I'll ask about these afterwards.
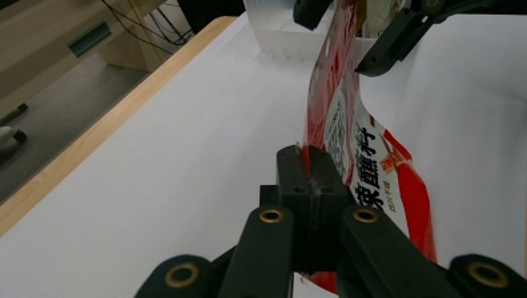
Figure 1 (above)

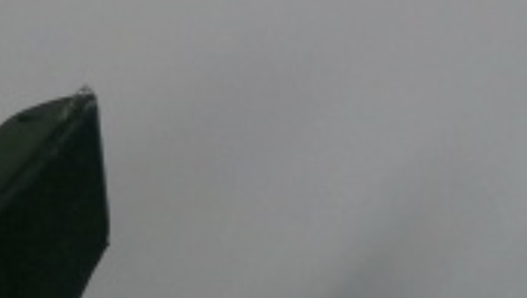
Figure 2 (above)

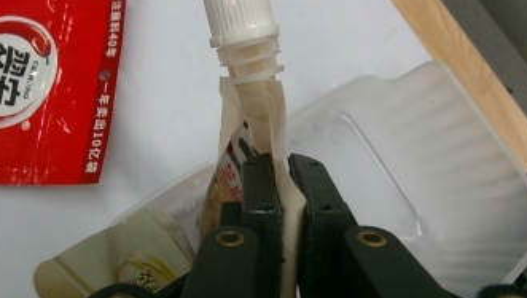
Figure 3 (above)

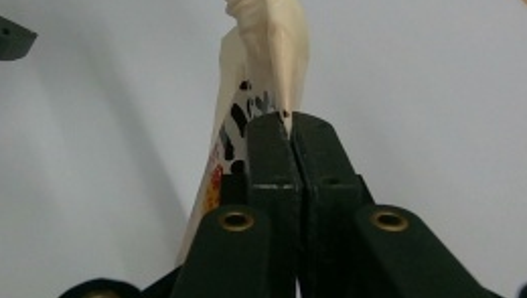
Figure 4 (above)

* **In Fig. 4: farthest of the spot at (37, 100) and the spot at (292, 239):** The spot at (37, 100).
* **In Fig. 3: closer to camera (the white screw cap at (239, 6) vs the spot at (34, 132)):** The white screw cap at (239, 6).
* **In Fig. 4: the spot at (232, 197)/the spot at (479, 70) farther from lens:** The spot at (479, 70).
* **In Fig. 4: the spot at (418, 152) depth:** 29.0 cm.
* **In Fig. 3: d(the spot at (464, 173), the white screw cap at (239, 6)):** 21.9 cm.
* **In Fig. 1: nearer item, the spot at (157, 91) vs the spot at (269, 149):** The spot at (269, 149).
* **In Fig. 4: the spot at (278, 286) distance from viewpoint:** 8.1 cm.
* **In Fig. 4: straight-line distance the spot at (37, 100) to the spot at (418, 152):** 24.1 cm.
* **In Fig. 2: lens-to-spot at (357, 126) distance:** 18.9 cm.
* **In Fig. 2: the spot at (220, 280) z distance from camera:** 16.7 cm.
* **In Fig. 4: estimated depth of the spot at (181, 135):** 26.6 cm.
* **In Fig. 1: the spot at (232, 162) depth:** 34.7 cm.
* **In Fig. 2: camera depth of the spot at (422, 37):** 20.5 cm.
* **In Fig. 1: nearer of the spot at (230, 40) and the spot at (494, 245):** The spot at (494, 245).
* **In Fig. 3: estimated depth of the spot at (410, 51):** 34.0 cm.
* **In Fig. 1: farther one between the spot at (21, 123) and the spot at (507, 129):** The spot at (21, 123).
